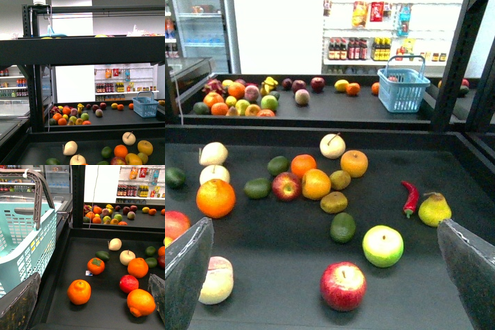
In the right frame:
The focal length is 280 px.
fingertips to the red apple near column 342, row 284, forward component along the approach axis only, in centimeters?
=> 24.2 centimeters
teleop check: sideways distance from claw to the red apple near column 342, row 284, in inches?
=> right: 2.6 inches
